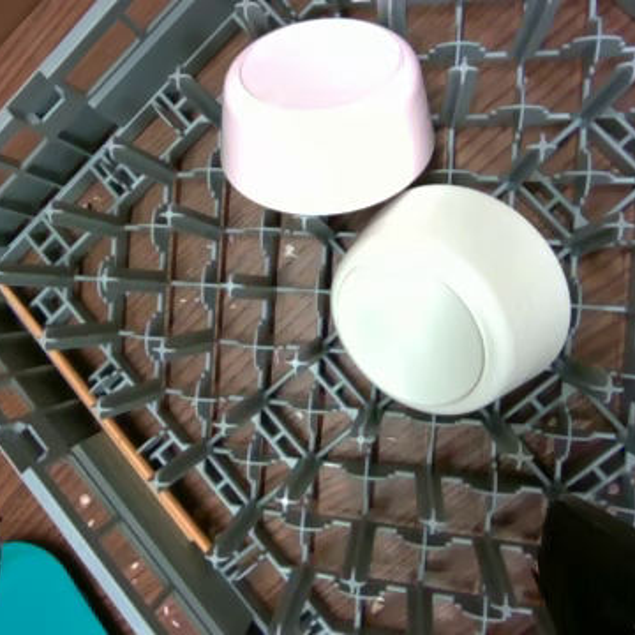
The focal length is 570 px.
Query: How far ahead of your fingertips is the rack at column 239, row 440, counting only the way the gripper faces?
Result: 0.251 meters
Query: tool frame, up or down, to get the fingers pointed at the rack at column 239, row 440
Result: down
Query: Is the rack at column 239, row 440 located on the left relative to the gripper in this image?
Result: yep
